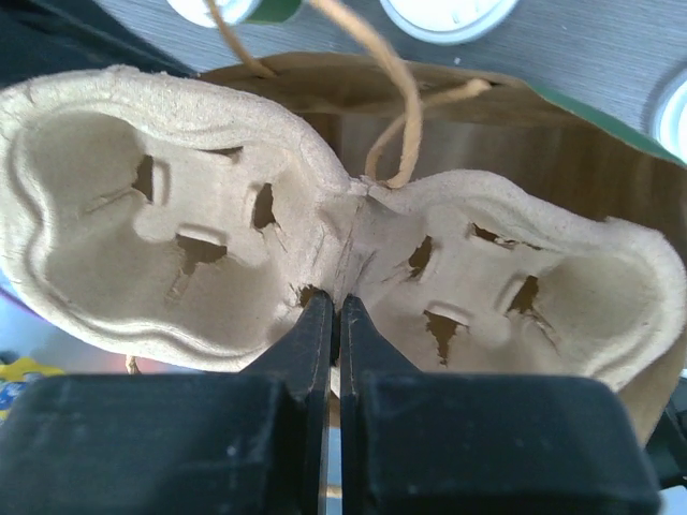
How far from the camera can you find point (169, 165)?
15.5 centimetres

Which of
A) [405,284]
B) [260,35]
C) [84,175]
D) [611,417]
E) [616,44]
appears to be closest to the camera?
[611,417]

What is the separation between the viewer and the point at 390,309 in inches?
6.57

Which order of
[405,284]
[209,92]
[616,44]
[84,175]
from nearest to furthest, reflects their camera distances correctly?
[209,92] → [84,175] → [405,284] → [616,44]

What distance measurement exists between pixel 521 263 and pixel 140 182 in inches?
5.87

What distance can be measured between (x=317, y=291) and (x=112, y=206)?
84 mm

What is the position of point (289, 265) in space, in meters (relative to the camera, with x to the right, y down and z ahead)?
(-0.020, 0.003, 0.150)

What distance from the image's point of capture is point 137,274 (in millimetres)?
162

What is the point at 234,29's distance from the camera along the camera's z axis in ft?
1.330

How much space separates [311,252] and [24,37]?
94mm

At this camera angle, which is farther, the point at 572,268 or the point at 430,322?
the point at 430,322

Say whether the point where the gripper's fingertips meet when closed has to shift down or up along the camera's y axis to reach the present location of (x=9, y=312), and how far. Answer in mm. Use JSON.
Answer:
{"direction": "down", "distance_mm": 57}

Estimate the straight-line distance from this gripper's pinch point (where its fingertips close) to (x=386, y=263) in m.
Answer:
0.024

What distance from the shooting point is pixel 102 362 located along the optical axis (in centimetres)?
54.8

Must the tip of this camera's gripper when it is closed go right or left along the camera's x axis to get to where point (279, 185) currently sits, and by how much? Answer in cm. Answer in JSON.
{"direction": "left", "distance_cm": 2.0}

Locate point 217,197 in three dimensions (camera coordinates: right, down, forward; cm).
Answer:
(-4.9, -2.3, 16.1)

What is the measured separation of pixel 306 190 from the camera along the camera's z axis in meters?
0.128

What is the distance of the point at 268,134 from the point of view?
4.63 inches

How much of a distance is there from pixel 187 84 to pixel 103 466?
0.105 m

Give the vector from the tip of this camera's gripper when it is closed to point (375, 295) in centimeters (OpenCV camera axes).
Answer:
(1.4, -0.3, 1.2)

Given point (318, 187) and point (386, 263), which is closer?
point (318, 187)

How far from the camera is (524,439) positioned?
0.103ft

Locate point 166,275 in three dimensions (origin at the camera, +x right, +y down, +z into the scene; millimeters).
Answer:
(-71, 7, 167)

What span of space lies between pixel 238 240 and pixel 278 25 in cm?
30.6

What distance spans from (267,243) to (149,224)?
48mm

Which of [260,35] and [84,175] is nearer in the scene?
[84,175]

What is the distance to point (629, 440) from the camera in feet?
0.104
